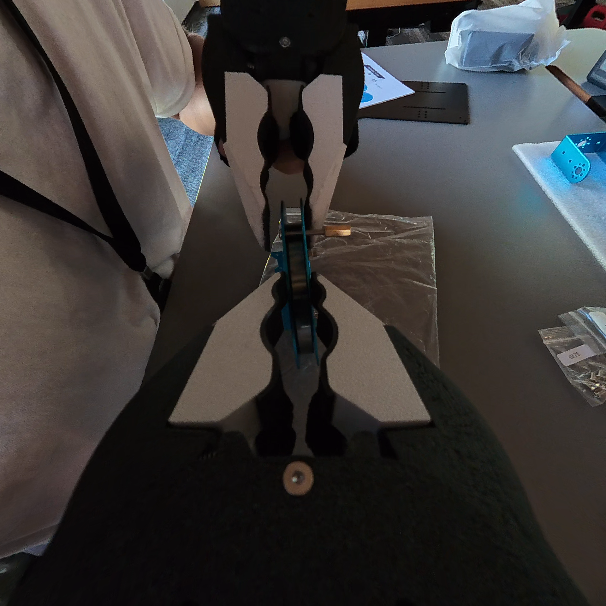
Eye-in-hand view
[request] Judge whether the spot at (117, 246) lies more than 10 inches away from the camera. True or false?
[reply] false
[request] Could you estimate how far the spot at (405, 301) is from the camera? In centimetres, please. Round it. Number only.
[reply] 25
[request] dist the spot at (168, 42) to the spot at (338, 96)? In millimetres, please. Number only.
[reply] 230
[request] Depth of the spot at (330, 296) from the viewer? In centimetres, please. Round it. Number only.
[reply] 11
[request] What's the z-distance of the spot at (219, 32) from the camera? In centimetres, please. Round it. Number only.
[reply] 15
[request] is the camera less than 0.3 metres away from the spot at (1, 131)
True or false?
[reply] true
